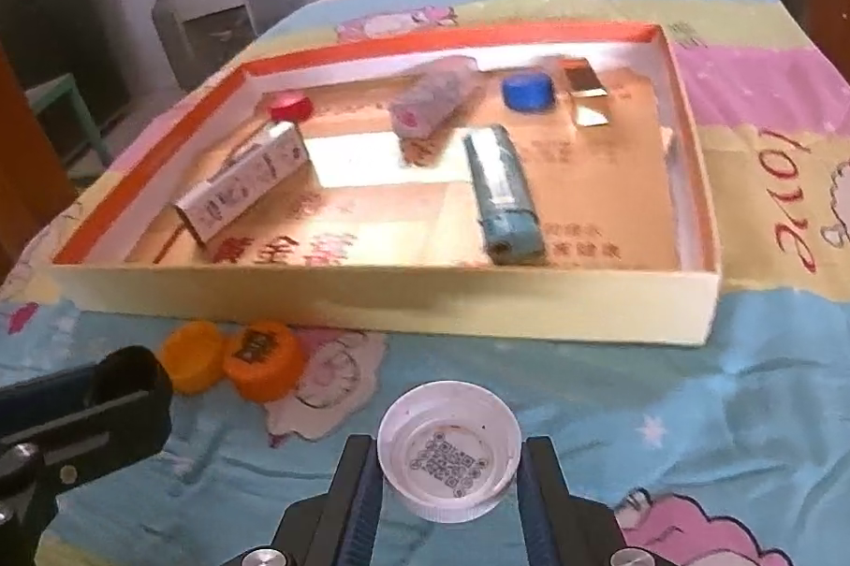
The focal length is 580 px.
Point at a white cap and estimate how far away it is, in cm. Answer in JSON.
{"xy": [446, 441], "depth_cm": 12.4}
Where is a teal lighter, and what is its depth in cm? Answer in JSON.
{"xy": [508, 217], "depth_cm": 22.5}
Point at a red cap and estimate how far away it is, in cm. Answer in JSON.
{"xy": [289, 108], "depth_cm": 35.3}
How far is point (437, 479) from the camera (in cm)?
12.1
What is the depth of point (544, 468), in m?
0.106
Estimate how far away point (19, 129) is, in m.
0.307
